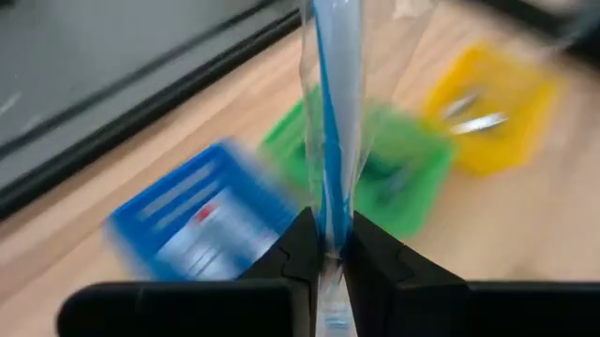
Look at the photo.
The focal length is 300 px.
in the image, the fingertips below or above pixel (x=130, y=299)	Above.
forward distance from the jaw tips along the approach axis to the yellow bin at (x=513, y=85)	12 in.
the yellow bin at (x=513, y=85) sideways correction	Right 10 in.
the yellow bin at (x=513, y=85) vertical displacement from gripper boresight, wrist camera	Up 1 in.
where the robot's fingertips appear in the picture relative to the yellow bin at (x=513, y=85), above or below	Below.
